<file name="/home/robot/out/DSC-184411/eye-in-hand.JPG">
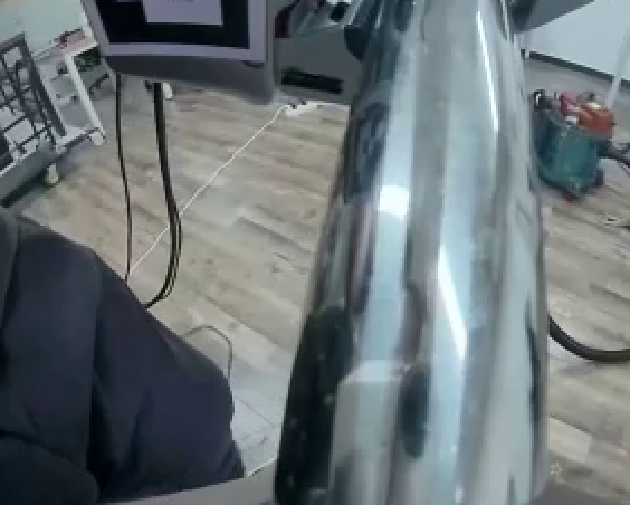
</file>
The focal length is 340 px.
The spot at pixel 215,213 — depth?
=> Close to 1.59 m.
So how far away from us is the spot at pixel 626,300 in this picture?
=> Around 0.90 m.
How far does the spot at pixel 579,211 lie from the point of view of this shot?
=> 1.27 m.
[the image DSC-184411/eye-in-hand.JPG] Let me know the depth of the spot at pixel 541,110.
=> I'd say 1.34 m.
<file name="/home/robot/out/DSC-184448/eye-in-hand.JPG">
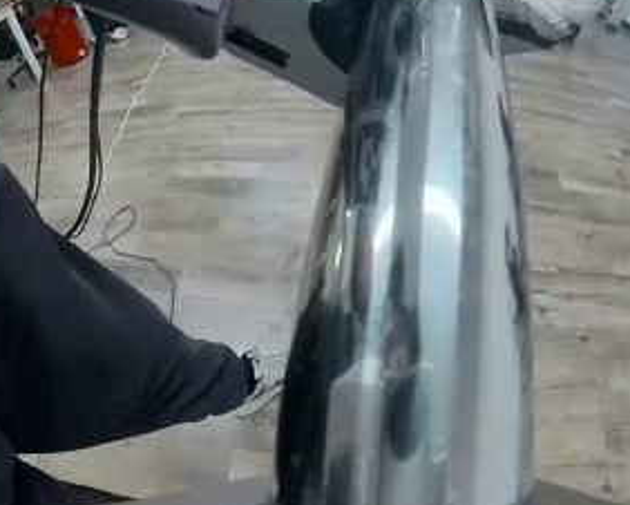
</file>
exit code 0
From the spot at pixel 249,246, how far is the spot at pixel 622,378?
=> 1.18 m or so.
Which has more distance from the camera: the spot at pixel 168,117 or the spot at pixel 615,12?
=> Looks like the spot at pixel 615,12.
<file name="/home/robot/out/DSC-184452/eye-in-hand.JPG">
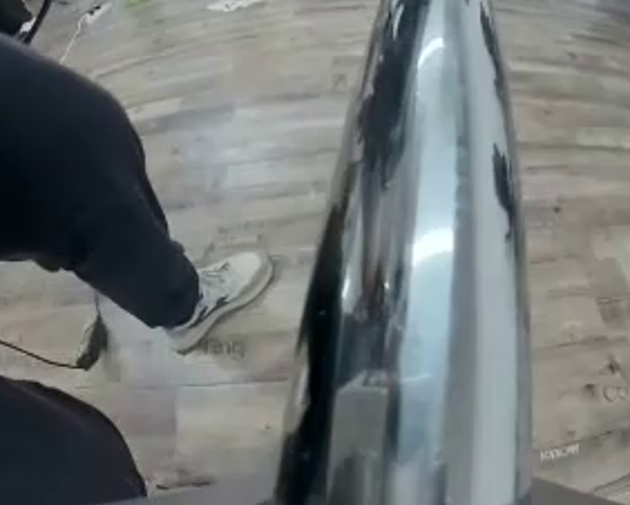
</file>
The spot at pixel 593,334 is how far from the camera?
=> 0.55 m, roughly.
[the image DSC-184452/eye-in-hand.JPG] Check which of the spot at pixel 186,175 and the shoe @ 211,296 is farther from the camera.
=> Farther: the spot at pixel 186,175
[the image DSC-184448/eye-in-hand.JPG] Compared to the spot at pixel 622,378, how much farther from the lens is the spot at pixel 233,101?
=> The spot at pixel 233,101 sits 1.04 m further back.
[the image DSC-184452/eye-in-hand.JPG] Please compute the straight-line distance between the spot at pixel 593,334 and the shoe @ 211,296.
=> Roughly 0.81 m.
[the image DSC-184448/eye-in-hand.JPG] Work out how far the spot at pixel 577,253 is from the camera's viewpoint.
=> 0.90 m from the camera.
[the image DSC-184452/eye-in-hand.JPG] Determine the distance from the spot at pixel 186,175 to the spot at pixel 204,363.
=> Looks like 0.55 m.
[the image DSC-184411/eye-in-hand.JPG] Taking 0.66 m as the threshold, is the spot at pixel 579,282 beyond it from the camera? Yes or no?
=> Yes.
